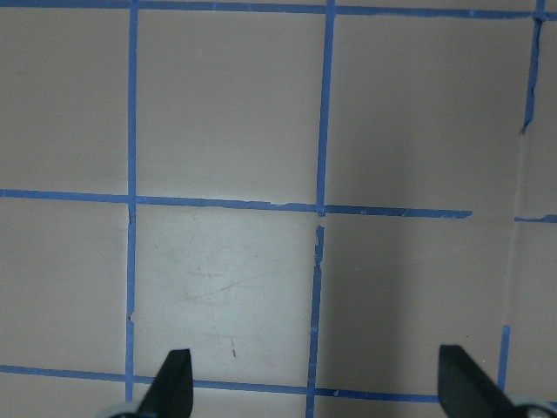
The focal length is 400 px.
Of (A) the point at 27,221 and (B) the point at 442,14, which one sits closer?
(B) the point at 442,14

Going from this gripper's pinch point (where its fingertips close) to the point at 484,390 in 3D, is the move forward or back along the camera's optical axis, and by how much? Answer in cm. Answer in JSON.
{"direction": "back", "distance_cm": 4.6}

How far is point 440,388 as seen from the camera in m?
0.144

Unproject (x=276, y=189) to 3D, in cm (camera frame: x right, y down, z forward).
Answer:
(-0.6, -2.7, 50.8)

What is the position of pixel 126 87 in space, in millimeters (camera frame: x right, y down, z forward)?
(-193, -154, 506)

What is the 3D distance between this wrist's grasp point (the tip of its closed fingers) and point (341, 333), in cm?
37.9

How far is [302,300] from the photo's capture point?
0.519 metres

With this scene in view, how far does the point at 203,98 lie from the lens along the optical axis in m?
0.502

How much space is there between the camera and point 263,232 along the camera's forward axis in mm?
513

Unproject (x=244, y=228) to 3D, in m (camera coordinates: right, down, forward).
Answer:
(-0.047, 0.023, 0.514)

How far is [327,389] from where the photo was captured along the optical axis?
52.7cm

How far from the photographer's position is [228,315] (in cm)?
52.5

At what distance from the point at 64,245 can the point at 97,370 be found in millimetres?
174

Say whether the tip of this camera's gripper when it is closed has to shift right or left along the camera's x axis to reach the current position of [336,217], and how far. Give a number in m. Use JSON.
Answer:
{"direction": "right", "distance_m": 0.057}

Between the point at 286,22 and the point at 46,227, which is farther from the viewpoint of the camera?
the point at 46,227

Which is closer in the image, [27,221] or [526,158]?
[526,158]

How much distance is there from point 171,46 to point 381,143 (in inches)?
11.25

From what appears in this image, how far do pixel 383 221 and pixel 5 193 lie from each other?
48.9 centimetres

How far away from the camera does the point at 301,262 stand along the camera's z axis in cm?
51.4

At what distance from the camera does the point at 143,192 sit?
51.6 centimetres

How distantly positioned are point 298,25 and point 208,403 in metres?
0.497

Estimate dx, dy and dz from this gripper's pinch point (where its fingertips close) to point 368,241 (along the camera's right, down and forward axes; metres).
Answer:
(0.098, -0.019, 0.348)

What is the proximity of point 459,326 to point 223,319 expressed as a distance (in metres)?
0.301

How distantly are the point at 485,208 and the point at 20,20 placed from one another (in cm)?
62.6

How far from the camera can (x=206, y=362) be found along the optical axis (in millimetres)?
532
